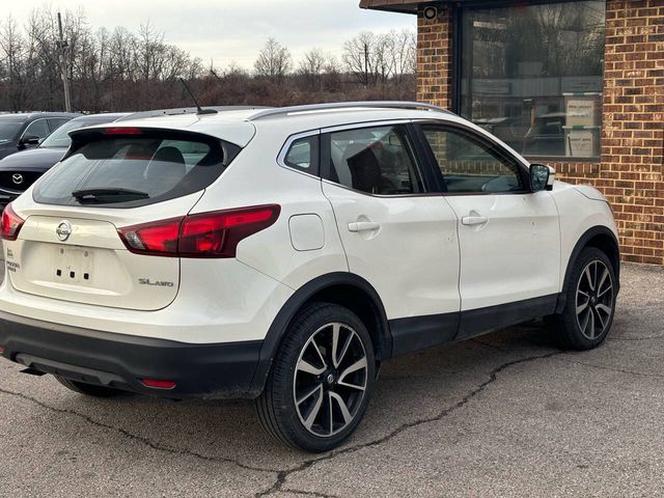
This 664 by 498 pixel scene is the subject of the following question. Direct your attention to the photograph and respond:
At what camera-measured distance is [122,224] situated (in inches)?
157

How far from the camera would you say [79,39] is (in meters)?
63.8

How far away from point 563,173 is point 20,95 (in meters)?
52.0

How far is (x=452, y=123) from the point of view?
5402mm

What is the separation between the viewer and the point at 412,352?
4.93m

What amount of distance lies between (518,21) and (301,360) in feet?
23.7

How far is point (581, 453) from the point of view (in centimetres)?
431

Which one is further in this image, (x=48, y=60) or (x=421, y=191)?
(x=48, y=60)

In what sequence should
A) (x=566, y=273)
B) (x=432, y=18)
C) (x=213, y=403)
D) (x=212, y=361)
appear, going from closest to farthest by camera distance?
(x=212, y=361)
(x=213, y=403)
(x=566, y=273)
(x=432, y=18)

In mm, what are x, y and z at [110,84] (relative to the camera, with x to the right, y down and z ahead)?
(-16519, -12264, 66375)

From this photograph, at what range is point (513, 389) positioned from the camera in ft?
17.6

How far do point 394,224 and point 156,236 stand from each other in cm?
136

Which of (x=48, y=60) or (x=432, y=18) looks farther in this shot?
(x=48, y=60)

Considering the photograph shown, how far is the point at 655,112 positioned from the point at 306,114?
572cm

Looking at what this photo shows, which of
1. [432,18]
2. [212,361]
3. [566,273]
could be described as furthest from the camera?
[432,18]

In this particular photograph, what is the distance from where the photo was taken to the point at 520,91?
10359 millimetres

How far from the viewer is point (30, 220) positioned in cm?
439

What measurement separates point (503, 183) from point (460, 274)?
0.84 m

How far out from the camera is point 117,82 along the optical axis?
2613 inches

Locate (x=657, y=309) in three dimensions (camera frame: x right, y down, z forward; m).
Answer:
(2.72, 0.51, 7.43)

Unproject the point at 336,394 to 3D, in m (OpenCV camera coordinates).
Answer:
(0.02, 0.73, 4.47)

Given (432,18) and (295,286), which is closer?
(295,286)

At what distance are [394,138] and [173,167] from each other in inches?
55.0
